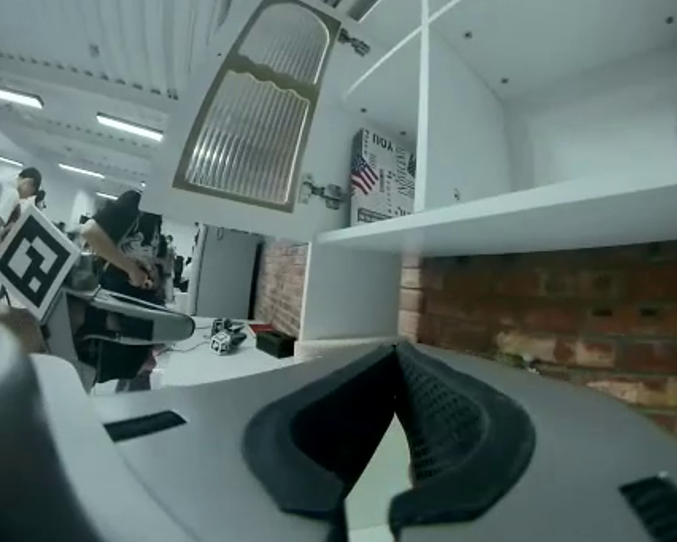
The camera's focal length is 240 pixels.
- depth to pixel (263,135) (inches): 16.3
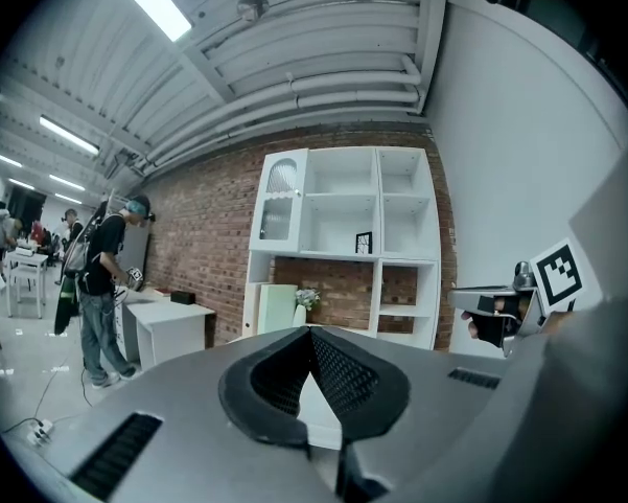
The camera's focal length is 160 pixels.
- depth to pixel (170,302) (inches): 43.2
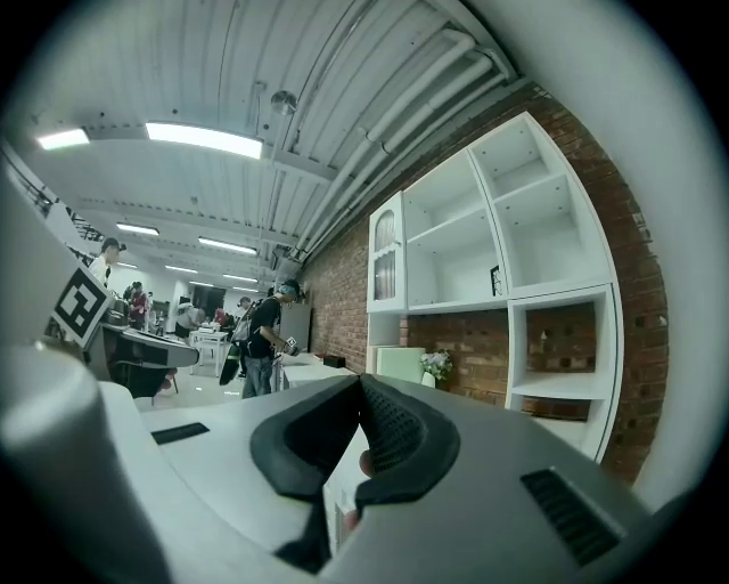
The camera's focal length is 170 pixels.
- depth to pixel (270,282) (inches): 172.9
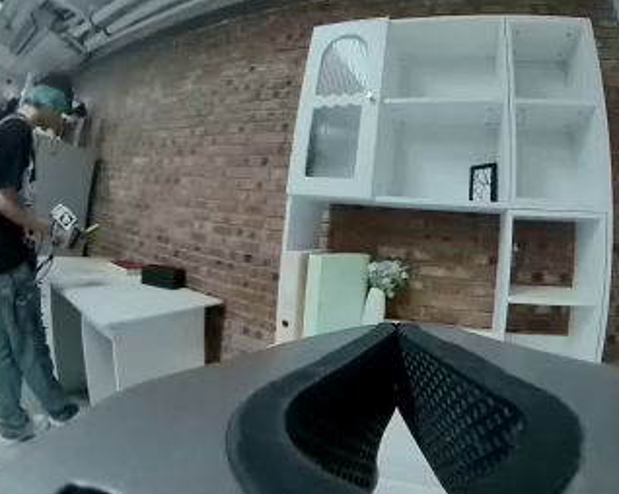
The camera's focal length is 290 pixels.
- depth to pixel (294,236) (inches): 41.4
